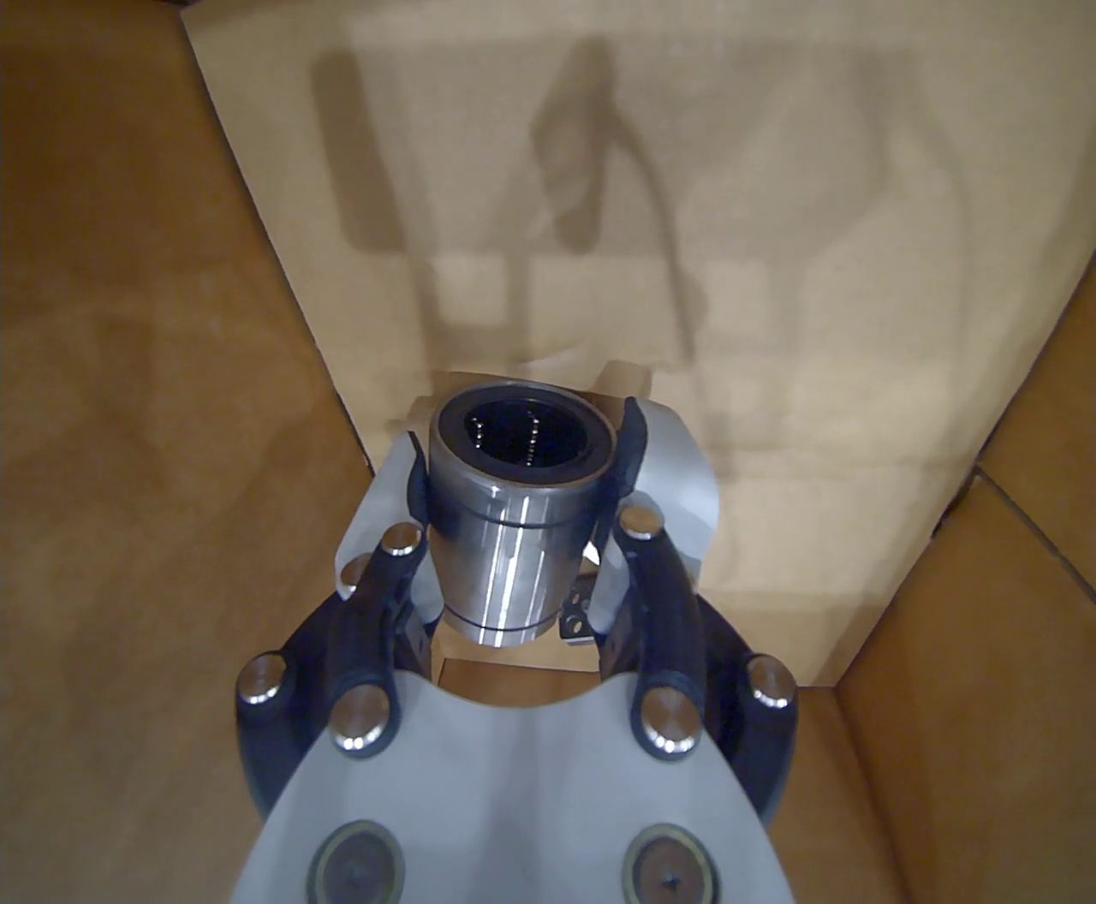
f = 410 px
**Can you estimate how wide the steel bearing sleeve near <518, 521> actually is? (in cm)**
4.2cm.

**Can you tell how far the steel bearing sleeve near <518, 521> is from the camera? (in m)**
0.095m.

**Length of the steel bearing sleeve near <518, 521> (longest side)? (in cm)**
7.8cm.

